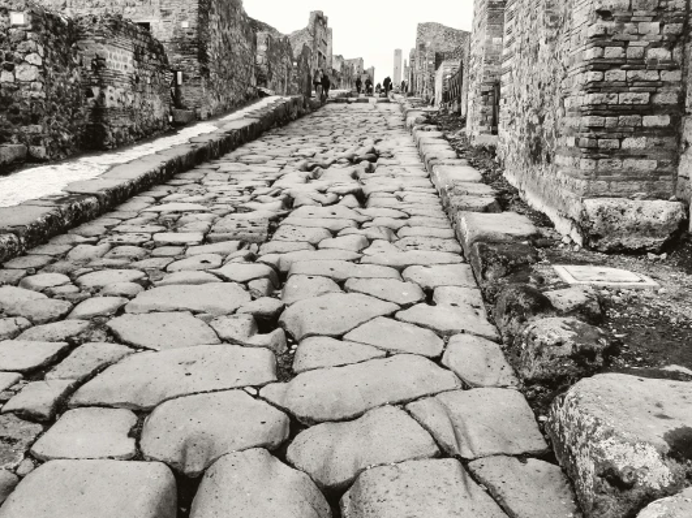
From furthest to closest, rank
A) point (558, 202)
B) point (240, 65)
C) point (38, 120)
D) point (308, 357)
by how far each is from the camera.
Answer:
point (240, 65) → point (38, 120) → point (558, 202) → point (308, 357)

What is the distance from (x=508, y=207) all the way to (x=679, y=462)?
11.2 ft

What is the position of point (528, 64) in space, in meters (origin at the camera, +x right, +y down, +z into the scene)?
(1.45, -1.56, 4.80)

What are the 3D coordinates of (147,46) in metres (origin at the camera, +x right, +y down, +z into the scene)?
(-2.66, -2.85, 7.66)

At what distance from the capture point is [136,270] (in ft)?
9.46

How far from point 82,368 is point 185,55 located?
9.39 metres

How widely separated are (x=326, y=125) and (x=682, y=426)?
10.7 metres

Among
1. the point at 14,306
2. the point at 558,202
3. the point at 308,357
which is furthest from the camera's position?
the point at 558,202

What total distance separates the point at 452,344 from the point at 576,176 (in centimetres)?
188

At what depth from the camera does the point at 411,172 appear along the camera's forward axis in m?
6.20

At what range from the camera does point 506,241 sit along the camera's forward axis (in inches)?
117

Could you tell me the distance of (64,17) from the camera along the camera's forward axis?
20.3 ft

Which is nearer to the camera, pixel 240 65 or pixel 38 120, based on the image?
pixel 38 120

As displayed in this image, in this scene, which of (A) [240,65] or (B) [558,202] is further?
(A) [240,65]

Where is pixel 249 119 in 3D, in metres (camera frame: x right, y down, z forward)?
(-1.62, -2.33, 9.60)

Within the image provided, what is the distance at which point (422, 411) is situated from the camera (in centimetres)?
161

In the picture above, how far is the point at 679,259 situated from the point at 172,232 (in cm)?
285

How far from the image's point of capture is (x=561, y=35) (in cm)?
395

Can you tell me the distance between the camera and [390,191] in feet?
16.8

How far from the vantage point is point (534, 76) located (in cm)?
457

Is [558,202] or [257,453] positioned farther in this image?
[558,202]

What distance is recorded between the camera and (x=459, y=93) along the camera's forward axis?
1243cm

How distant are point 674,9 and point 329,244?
225 centimetres
